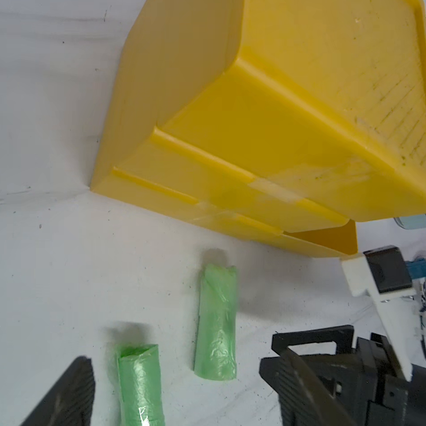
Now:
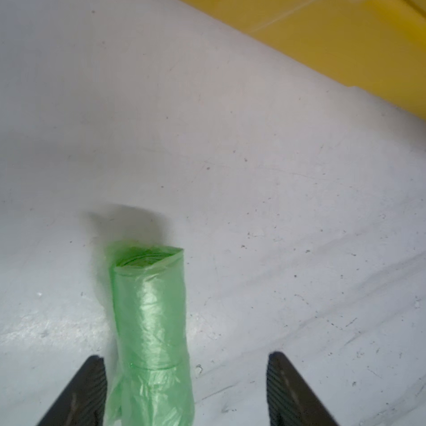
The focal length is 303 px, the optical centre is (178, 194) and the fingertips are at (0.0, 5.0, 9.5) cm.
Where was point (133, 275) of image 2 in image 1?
[133, 360]
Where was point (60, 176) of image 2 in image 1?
[89, 307]
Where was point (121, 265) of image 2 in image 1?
[124, 356]
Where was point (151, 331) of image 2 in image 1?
[143, 394]
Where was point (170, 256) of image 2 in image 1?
[151, 348]
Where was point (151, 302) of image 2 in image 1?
[142, 376]
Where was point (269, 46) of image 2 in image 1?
[197, 225]
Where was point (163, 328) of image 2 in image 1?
[149, 392]
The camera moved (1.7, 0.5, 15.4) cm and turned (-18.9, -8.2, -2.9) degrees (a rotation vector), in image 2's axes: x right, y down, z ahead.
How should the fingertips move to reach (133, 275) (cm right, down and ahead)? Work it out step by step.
In image 1: (133, 360)
Lens distortion: small
Corrected for the turn = (133, 360) rotated by (18.9, 8.2, 2.9) degrees = (175, 244)
Disparity in x = 175 - 133 = 42 px
Pixels from centre = 175 - 178 = -3 px
Depth = (focal length · move right - pixels from centre · move ahead) / disparity = (303 · 1.7 - (-3) · 15.4) / 42 = (515.1 - (-46.2)) / 42 = 561.3 / 42 = 13.4 cm
Right of the camera ≈ -2.0 cm
Down from the camera ≈ 3.4 cm
Offset = (right, down, depth) - fingertips = (-2.0, 3.4, 13.4) - (0.0, 5.0, 9.5) = (-2.0, -1.6, 3.9) cm
Would closing now pinch that exact spot? no
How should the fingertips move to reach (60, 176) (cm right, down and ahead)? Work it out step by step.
In image 1: (89, 307)
Lens distortion: small
Corrected for the turn = (89, 307) rotated by (18.9, 8.2, 2.9) degrees = (136, 197)
Disparity in x = 136 - 60 = 76 px
Pixels from centre = 136 - 178 = -42 px
Depth = (focal length · move right - pixels from centre · move ahead) / disparity = (303 · 1.7 - (-42) · 15.4) / 76 = (515.1 - (-646.8)) / 76 = 1161.9 / 76 = 15.3 cm
Right of the camera = (x - centre x) · depth / focal length = (60 - 178) · 15.3 / 303 = -6.0 cm
Down from the camera = (y - centre y) · depth / focal length = (176 - 194) · 15.3 / 303 = -0.9 cm
Offset = (right, down, depth) - fingertips = (-6.0, -0.9, 15.3) - (0.0, 5.0, 9.5) = (-6.0, -5.9, 5.8) cm
Would closing now pinch that exact spot? no
